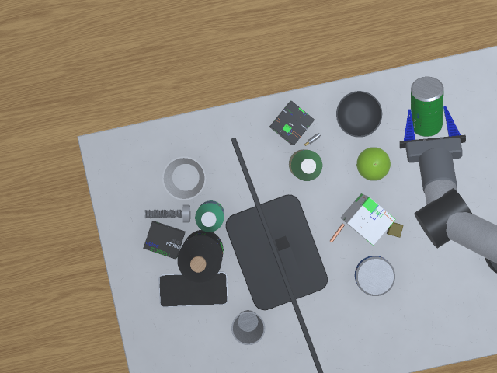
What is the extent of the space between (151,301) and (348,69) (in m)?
1.040

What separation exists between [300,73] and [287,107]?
872 mm

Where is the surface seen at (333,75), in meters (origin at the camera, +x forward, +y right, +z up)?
(3.354, 0.235, 0.306)

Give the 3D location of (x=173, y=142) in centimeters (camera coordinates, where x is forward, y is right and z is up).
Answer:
(262.3, -16.2, 9.5)

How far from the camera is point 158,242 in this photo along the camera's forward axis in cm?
259.2

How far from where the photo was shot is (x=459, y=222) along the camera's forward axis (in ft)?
7.459

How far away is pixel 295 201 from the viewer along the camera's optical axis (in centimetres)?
261.9

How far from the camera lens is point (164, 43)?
10.986 feet

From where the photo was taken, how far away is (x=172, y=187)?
2589 millimetres

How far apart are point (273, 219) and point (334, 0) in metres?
0.950

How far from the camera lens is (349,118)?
2619 mm

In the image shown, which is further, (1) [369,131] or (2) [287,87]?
(2) [287,87]

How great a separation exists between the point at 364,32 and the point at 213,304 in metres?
1.069

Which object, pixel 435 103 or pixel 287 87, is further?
pixel 287 87

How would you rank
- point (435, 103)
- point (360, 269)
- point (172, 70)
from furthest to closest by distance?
point (172, 70)
point (360, 269)
point (435, 103)

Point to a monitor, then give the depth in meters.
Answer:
(262,257), 2.623 meters

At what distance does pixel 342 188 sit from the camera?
2.628 meters

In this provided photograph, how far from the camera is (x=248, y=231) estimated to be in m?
2.621
